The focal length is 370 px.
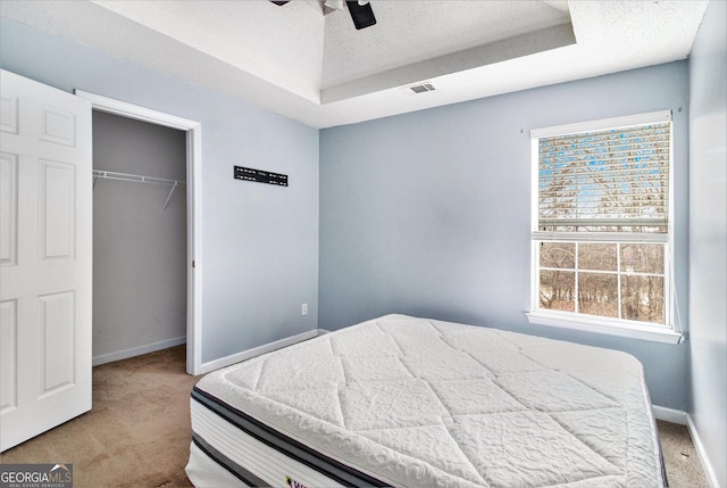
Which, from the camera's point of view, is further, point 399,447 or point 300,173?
point 300,173

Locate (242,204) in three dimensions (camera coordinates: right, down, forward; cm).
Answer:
(-113, -37, 344)

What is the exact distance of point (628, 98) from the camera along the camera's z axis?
256 centimetres

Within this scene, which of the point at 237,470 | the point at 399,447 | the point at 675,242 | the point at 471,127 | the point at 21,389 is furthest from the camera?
the point at 471,127

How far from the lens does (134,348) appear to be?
3627 millimetres

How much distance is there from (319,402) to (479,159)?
8.10 feet

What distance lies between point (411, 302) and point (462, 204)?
3.48 feet

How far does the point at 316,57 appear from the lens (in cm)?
315

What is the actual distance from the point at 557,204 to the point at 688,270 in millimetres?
904

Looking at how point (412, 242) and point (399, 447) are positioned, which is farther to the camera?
point (412, 242)

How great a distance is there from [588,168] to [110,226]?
416 centimetres

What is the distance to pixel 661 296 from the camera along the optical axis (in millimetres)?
2514

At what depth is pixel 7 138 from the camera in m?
1.97

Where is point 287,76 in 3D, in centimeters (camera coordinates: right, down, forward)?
(-63, -139, 305)

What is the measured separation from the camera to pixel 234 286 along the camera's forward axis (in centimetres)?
339

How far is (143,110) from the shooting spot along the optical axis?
106 inches

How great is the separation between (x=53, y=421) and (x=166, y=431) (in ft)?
2.17

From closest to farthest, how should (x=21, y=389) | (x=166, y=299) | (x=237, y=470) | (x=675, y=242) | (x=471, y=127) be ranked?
(x=237, y=470) < (x=21, y=389) < (x=675, y=242) < (x=471, y=127) < (x=166, y=299)

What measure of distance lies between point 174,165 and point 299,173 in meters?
1.34

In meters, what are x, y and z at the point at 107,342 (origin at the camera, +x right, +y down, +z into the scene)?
(-2.39, 0.92, 3.43)

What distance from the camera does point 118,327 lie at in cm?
353

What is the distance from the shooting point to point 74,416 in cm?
232
